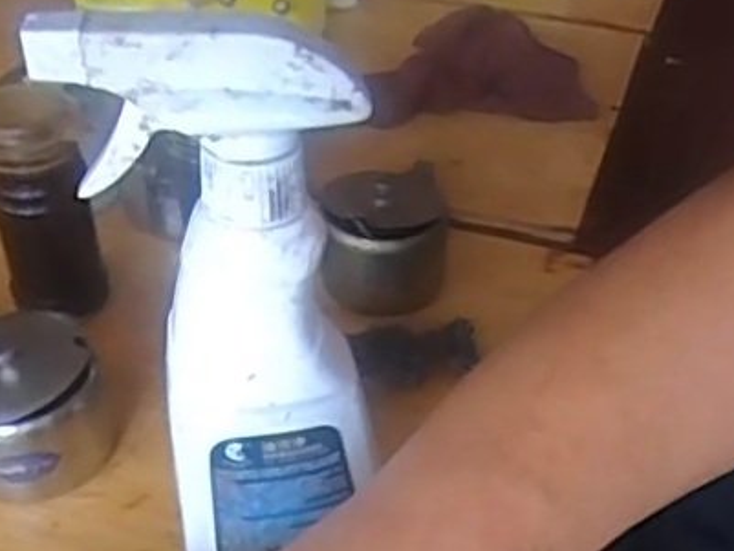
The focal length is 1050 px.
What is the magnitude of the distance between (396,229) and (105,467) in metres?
0.196

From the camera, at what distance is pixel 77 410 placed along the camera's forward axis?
498mm

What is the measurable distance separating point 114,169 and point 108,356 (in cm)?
23.7

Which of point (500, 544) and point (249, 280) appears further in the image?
point (249, 280)

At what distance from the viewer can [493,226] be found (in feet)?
2.256

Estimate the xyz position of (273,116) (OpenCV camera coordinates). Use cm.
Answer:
(-2.5, -4.3, 29.7)

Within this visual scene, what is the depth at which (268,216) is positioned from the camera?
312 millimetres

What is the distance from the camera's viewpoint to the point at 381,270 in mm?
597

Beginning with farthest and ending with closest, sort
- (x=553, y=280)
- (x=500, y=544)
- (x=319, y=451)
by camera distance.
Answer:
1. (x=553, y=280)
2. (x=319, y=451)
3. (x=500, y=544)

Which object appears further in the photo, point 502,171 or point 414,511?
point 502,171

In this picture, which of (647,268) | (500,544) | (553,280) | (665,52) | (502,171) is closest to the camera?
(500,544)

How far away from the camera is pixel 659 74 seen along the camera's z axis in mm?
1946

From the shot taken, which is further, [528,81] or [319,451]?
[528,81]

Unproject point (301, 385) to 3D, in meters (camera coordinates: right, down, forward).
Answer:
(-0.021, 0.036, 0.340)

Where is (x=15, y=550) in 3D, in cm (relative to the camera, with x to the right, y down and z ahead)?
(-15.7, 12.5, 48.4)

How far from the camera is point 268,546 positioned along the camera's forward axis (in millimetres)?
380

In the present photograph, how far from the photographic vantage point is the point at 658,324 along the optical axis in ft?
1.001

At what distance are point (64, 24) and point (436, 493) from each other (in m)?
0.157

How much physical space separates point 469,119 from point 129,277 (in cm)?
28.0

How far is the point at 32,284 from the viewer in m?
0.600

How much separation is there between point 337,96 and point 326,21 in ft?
2.148

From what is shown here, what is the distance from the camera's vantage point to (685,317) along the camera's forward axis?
0.306 m

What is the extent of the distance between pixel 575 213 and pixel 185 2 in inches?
15.97
